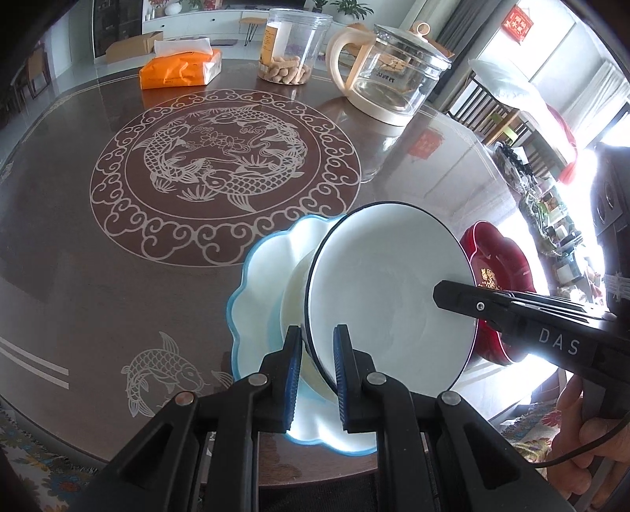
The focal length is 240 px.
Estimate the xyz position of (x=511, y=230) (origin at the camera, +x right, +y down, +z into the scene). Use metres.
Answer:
(0.403, -0.086, 0.383)

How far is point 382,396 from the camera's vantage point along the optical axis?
0.067 meters

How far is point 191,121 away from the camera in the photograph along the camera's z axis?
257 mm

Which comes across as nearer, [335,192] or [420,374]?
[420,374]

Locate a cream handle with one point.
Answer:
(335, 58)

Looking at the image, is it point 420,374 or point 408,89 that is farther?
point 408,89

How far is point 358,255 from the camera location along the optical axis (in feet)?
0.486

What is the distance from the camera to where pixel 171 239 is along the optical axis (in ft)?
0.634

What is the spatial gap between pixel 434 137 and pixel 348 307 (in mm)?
479

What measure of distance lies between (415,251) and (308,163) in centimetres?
18.8

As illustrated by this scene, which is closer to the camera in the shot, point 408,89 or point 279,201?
point 279,201

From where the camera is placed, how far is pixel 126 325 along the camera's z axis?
0.503 ft

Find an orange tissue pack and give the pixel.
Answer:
[177,71]

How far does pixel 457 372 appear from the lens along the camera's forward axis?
0.390 ft

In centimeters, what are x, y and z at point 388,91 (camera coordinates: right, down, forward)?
(12.8, -32.7, 33.8)

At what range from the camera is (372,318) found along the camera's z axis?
15.3 centimetres

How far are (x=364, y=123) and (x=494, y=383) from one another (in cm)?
44.7

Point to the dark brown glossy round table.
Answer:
[59,244]

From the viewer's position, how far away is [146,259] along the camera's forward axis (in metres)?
0.179

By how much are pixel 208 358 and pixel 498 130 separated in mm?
2181
